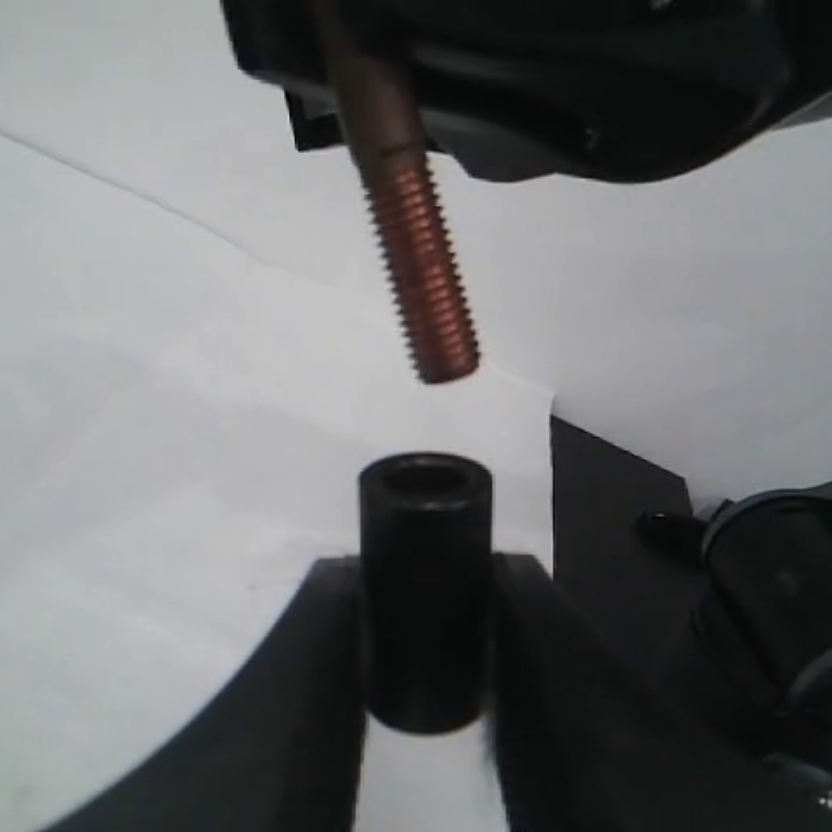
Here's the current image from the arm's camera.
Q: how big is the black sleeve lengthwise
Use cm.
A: 3.5
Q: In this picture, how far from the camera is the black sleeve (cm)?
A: 10.0
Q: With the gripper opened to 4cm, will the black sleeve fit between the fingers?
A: yes
